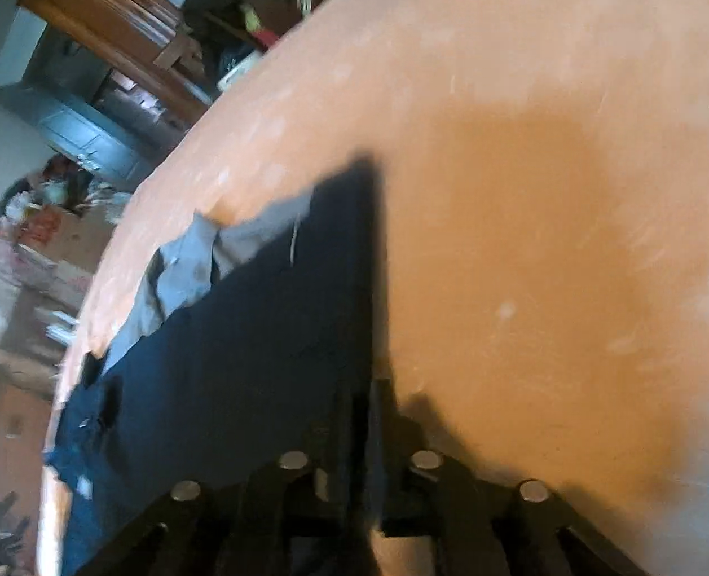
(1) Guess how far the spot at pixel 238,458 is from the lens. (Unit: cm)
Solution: 15.8
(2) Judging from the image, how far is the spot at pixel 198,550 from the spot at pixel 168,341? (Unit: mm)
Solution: 246
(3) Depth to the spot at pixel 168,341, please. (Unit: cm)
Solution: 26.0
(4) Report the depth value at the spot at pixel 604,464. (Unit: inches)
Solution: 2.7
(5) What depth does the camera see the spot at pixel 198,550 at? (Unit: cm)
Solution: 4.8
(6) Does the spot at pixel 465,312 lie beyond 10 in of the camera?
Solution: no
